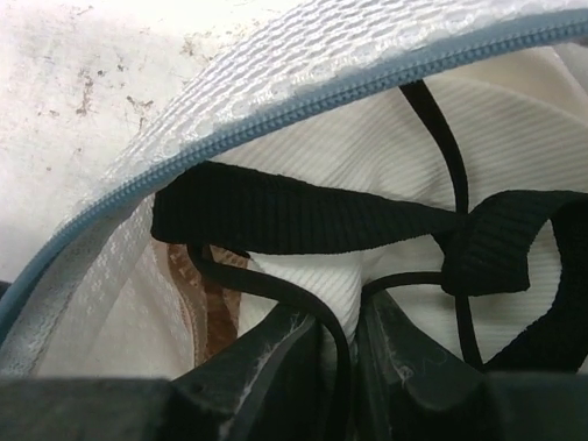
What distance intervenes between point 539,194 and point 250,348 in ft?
0.33

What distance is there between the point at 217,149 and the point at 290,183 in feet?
0.12

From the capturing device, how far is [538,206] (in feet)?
0.46

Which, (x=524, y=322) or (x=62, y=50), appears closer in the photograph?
(x=524, y=322)

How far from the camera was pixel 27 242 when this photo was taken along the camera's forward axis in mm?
226

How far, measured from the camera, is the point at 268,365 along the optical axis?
0.08 meters

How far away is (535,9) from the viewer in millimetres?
77

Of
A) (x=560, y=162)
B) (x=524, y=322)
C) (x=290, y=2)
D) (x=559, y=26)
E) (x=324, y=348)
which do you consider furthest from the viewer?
(x=290, y=2)

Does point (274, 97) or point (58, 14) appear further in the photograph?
point (58, 14)

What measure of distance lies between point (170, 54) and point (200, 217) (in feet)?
0.45

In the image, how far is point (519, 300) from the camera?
0.545ft

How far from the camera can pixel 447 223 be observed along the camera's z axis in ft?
0.46

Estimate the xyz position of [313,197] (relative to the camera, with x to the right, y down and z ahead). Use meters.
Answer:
(0.005, -0.005, 0.120)

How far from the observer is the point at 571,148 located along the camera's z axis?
13.7cm

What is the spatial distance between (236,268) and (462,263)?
6.8cm

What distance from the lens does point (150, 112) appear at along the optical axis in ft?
0.74

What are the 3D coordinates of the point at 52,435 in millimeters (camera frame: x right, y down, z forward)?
(-15, 13, 33)

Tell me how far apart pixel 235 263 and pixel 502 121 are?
88 millimetres

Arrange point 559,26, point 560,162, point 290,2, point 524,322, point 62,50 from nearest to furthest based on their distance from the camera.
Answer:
point 559,26 < point 560,162 < point 524,322 < point 290,2 < point 62,50

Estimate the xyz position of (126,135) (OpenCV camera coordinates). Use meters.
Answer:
(-0.071, -0.036, 0.225)

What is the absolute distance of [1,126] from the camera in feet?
0.78

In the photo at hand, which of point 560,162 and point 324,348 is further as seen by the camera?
point 560,162

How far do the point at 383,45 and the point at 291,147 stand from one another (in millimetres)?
52
